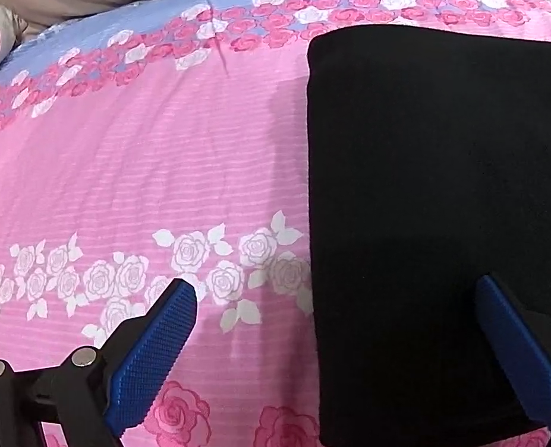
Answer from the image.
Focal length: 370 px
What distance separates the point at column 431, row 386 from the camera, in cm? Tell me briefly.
Looks like 10.8 cm.
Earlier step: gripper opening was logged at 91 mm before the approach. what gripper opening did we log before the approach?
The logged gripper opening was 91 mm.
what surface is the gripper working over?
pink floral fabric, likely a bedsheet
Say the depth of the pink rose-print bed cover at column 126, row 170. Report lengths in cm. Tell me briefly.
Estimated at 24.4 cm.
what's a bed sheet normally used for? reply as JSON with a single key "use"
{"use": "covering a mattress"}
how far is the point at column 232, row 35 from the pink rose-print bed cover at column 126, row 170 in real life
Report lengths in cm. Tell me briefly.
Roughly 16.7 cm in a straight line.
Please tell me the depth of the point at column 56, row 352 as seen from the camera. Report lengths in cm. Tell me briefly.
The point at column 56, row 352 sits about 18.1 cm away.
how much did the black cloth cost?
can't tell from the photo
